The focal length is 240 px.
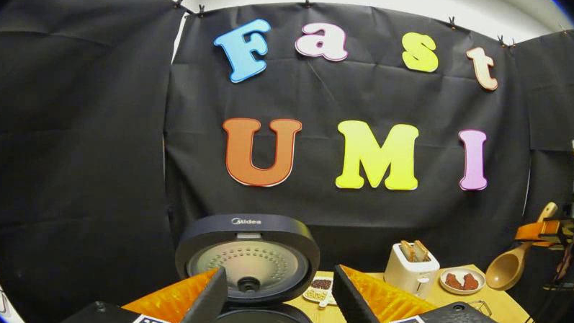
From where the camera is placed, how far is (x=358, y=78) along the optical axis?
32.76 inches

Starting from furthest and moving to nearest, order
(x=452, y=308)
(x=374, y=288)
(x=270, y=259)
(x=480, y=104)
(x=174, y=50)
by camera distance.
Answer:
(x=174, y=50)
(x=480, y=104)
(x=270, y=259)
(x=374, y=288)
(x=452, y=308)

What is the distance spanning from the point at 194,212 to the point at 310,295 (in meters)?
0.609

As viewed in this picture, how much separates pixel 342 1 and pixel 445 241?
1.323 meters

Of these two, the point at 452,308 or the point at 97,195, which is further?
the point at 97,195

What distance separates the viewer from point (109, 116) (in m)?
0.624

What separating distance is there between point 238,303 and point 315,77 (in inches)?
34.49

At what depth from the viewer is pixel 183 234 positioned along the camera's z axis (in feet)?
0.888

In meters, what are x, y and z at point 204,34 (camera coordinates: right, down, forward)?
(-0.392, -0.693, 0.894)

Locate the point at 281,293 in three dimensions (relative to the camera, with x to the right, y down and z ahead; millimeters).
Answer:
(-10, 263, 342)

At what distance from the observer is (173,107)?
88.3cm

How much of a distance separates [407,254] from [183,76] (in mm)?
1148

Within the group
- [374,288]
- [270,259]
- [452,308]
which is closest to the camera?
[452,308]

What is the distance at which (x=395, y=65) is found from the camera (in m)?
0.805

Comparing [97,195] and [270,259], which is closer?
[270,259]

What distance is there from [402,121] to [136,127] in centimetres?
103.2

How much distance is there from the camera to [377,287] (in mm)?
103

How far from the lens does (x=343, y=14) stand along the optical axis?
82.1 centimetres

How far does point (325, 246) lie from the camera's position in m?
0.825

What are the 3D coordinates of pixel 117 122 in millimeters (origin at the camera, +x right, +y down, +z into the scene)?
(-616, -171, 659)

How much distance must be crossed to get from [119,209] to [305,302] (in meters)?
0.728

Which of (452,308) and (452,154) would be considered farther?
(452,154)

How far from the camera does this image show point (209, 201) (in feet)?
2.876
